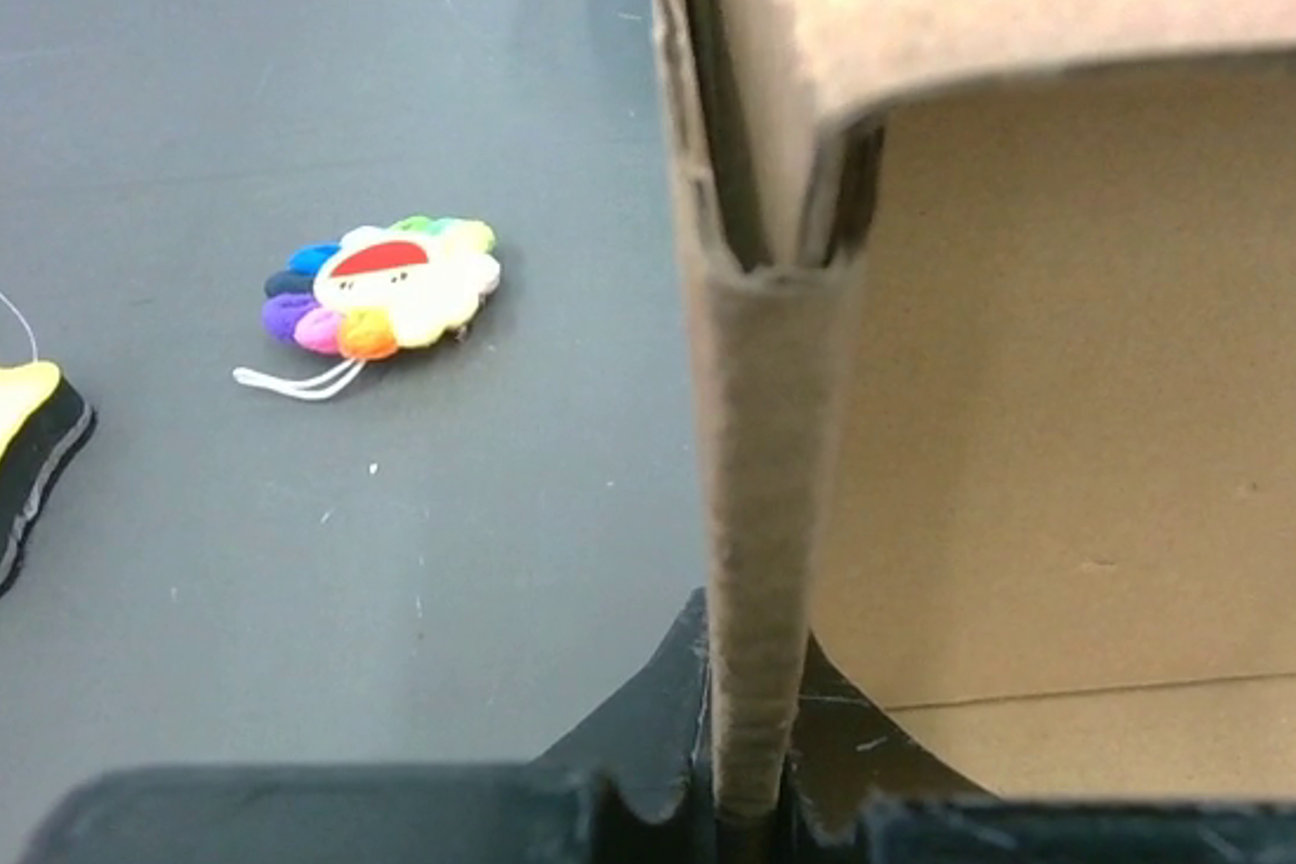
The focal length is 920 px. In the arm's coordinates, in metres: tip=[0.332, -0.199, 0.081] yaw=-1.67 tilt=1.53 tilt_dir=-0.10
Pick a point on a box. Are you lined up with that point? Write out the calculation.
Box: pixel (1082, 229)
Going straight down, the gripper lands at: (756, 765)
Gap right in the picture ≈ 0.040 m
Gap up in the picture ≈ 0.011 m
Picture right, in the arm's axes = (cos(yaw), sin(yaw)) = (cos(-1.67), sin(-1.67)) = (-0.099, -0.995)
Picture up, in the arm's axes = (-sin(yaw), cos(yaw)) = (0.995, -0.099)
Move = gap right × picture right + gap up × picture up = 0.040 × (-0.099, -0.995) + 0.011 × (0.995, -0.099) = (0.007, -0.041) m
Target = tip + move = (0.332, -0.199) + (0.007, -0.041) = (0.339, -0.240) m
Distance to move = √(0.007² + (-0.041)²) = 0.042 m
Lined up (within 0.02 m)? 0.042 ≥ 0.02, so no
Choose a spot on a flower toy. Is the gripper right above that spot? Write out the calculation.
Flower toy: pixel (385, 290)
Going straight down, the gripper lands at: (756, 765)
Gap right in the picture ≈ -0.108 m
Gap up in the picture ≈ 0.134 m
Picture right, in the arm's axes = (cos(yaw), sin(yaw)) = (cos(-1.67), sin(-1.67)) = (-0.099, -0.995)
Picture up, in the arm's axes = (-sin(yaw), cos(yaw)) = (0.995, -0.099)
Move = gap right × picture right + gap up × picture up = -0.108 × (-0.099, -0.995) + 0.134 × (0.995, -0.099) = (0.144, 0.094) m
Target = tip + move = (0.332, -0.199) + (0.144, 0.094) = (0.476, -0.105) m
Distance to move = √(0.144² + 0.094²) = 0.172 m
Lined up (within 0.02 m)? 0.172 ≥ 0.02, so no
